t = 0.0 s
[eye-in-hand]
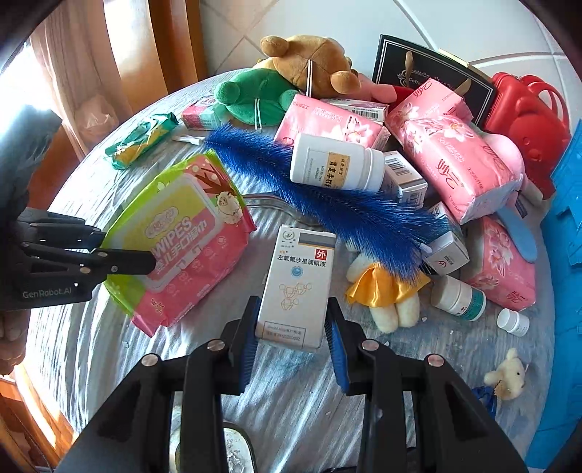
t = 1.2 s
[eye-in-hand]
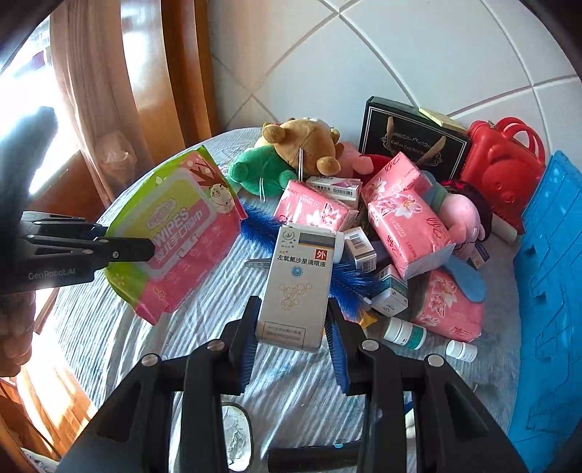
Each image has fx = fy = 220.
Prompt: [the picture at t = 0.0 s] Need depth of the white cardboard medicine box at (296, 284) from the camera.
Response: 0.106 metres

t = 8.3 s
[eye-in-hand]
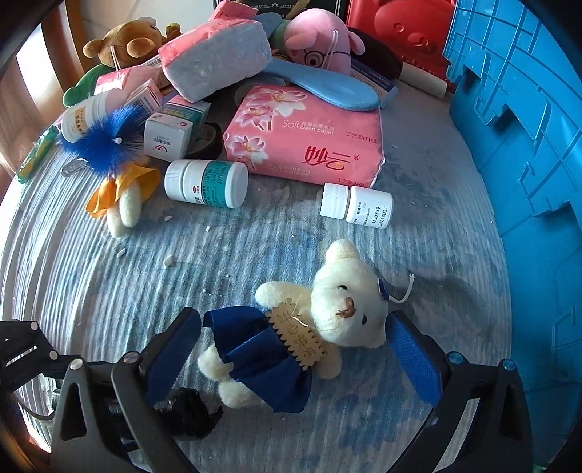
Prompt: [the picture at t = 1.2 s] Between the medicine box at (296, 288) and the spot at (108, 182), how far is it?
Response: 1.475 metres

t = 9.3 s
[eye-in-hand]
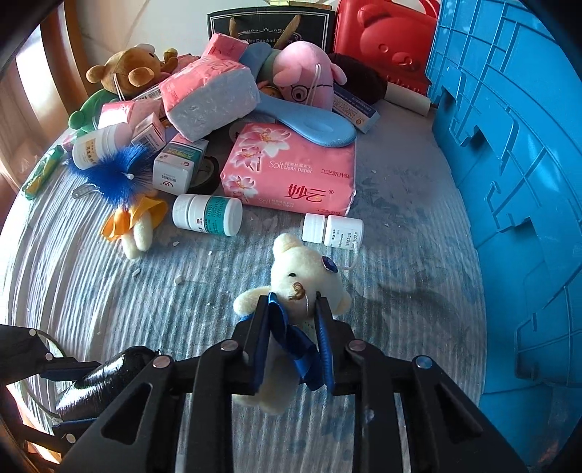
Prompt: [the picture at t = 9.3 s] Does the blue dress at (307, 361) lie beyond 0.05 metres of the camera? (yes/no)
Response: yes

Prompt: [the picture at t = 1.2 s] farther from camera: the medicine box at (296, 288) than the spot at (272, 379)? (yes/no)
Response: no

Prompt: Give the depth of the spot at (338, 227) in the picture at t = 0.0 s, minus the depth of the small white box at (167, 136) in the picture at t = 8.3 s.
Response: 0.059 metres

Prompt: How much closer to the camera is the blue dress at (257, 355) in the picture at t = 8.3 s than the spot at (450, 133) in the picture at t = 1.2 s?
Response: 0.284 metres

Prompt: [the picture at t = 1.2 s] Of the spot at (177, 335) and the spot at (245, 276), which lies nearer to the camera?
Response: the spot at (177, 335)

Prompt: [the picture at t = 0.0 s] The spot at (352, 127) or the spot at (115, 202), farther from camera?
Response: the spot at (115, 202)

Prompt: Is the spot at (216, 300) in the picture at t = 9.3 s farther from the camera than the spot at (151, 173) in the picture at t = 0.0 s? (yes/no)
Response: no

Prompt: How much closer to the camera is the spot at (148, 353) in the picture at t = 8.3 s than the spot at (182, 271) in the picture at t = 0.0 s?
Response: 0.103 metres

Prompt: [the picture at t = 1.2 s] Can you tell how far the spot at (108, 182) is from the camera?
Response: 0.988 metres

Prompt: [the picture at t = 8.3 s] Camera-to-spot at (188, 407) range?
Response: 0.093 metres

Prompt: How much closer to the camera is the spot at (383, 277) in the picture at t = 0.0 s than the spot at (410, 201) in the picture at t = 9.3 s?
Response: 0.062 metres

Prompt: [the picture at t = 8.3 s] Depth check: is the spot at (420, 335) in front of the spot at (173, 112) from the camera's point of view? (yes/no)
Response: yes

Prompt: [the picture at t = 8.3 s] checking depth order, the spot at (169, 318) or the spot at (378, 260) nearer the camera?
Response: the spot at (169, 318)

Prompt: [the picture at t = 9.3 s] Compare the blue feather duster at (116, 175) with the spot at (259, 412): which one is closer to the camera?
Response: the spot at (259, 412)

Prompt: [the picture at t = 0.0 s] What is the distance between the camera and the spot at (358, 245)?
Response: 0.186 metres

